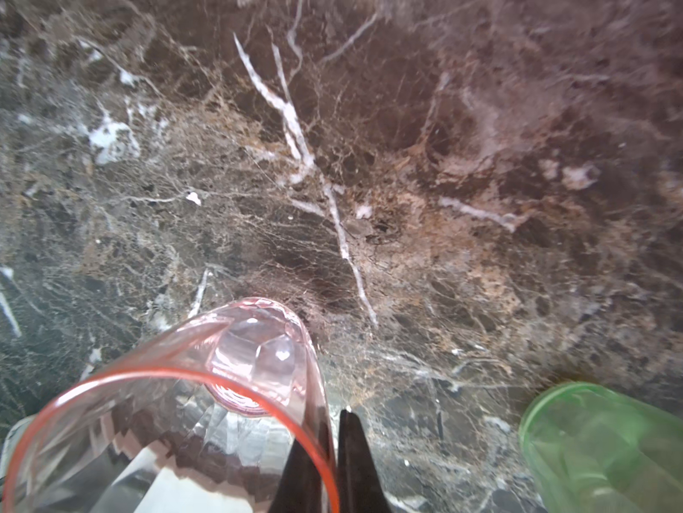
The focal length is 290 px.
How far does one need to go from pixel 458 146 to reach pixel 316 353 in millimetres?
134

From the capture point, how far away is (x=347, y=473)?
6.4 centimetres

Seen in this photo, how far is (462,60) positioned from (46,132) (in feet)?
0.807

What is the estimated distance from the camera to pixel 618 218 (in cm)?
15.6

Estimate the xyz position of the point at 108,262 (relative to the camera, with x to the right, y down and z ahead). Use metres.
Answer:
(-0.149, 0.004, 0.175)

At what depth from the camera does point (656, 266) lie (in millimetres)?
157

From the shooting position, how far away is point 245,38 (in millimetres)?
159

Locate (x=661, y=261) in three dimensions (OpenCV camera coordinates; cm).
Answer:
(16.3, 0.2, 15.6)

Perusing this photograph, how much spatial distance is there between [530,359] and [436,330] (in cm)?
5.3

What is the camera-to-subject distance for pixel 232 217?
168mm

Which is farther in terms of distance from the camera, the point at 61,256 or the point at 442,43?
the point at 61,256

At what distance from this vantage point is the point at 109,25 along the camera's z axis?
0.163 meters

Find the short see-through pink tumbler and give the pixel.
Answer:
(167, 400)

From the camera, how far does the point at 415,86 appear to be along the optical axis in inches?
6.14

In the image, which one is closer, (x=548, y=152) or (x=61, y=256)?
(x=548, y=152)

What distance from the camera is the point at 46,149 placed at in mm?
171
